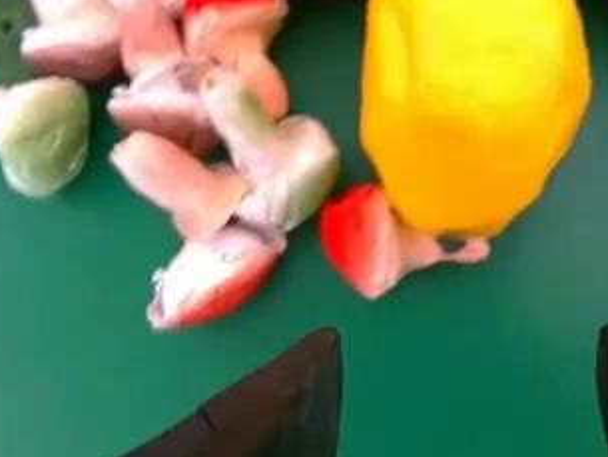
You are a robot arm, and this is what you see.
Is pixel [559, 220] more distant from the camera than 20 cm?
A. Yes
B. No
B. No
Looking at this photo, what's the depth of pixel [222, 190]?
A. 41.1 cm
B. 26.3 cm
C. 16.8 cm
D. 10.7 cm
C. 16.8 cm
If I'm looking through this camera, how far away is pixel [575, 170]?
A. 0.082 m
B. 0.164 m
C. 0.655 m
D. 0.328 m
B. 0.164 m
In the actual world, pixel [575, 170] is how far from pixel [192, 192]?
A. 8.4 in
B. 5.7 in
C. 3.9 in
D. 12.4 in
C. 3.9 in
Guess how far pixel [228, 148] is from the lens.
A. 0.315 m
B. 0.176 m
B. 0.176 m
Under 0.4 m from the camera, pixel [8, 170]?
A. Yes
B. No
A. Yes
